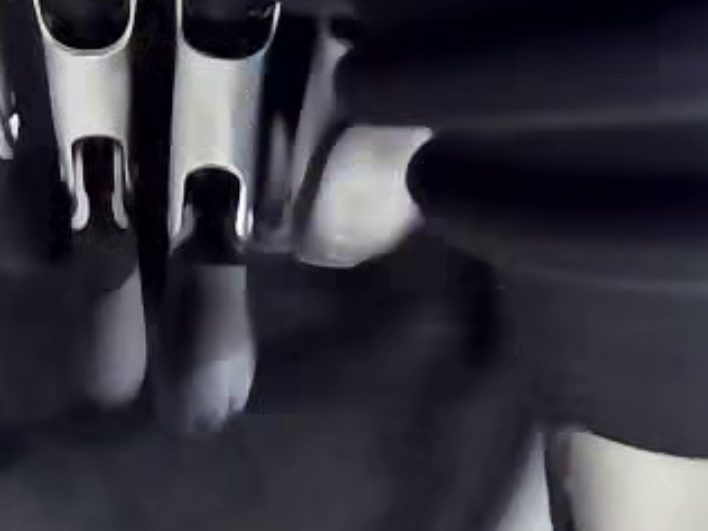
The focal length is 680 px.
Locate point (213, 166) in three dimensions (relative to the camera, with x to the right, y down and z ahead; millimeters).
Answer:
(-21, -15, 99)

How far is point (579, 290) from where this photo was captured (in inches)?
2.84

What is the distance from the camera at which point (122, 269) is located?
0.385 ft

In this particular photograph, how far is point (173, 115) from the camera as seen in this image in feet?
0.320

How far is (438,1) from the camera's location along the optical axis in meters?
0.062

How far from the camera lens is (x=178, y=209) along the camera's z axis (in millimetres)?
103

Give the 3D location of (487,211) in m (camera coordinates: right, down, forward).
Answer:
(0.013, -0.006, 0.073)

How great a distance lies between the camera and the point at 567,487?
9.4 cm

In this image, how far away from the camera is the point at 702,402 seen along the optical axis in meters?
0.073

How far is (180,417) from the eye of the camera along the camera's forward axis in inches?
4.98

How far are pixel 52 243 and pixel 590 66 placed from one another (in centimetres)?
9.2

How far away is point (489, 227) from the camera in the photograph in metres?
0.073

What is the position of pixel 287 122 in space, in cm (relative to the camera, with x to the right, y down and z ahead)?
(-0.9, -2.0, 9.2)

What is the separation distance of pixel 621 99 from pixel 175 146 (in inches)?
2.48
